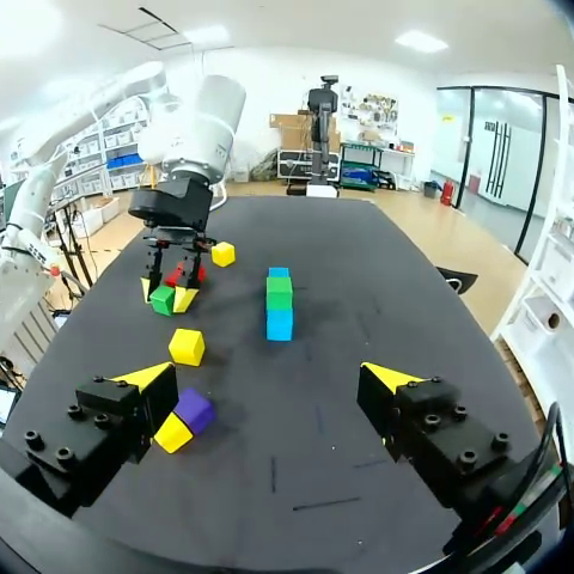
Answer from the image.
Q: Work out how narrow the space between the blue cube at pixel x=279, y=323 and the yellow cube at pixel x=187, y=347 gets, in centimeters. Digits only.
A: 7.6
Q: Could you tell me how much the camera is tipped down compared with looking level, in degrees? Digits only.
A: 36
